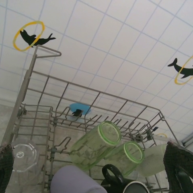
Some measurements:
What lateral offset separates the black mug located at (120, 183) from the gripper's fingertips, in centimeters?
7.1 centimeters right.
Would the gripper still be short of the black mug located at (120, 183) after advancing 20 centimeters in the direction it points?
No.
